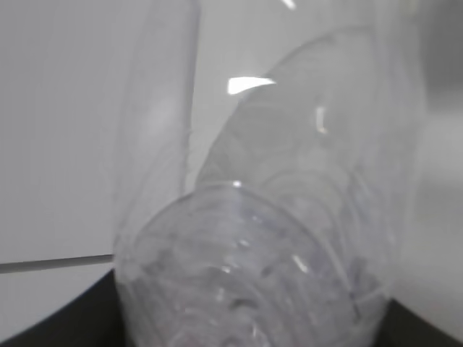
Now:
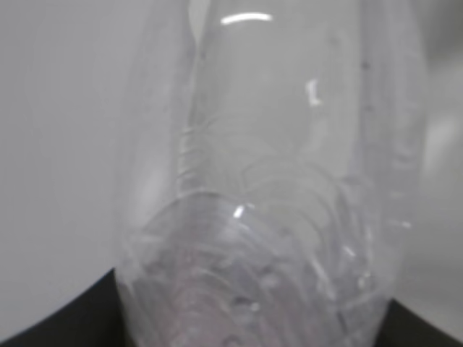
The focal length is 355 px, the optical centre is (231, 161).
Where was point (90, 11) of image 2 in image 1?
out of view
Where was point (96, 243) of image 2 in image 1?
[38, 180]
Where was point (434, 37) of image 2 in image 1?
[431, 80]
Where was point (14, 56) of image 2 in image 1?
out of view
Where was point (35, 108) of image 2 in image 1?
[17, 21]
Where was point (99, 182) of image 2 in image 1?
[60, 119]
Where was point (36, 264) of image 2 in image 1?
out of view
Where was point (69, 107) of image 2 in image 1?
[53, 32]
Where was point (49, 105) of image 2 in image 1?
[33, 24]
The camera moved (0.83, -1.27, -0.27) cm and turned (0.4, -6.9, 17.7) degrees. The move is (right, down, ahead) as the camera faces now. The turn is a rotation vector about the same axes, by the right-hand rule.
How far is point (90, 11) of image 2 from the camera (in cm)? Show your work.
In image 1: out of view, so can't triangulate
Depth by eye ≈ 36.4 cm
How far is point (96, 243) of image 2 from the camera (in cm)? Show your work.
In image 1: (38, 180)
Lens distortion: small
With the camera's turn undone = (38, 180) rotated by (-0.4, 6.9, -17.7) degrees = (104, 230)
Disparity in y = 230 - 243 = -13 px
Pixels from centre = 230 - 161 = 69 px
Depth = (focal length × move down - pixels from centre × move ahead) / disparity = (355 × (-1.27) - 69 × (-0.27)) / (-13) = (-450.85 - (-18.63)) / (-13) = -432.22 / (-13) = 33.2 cm
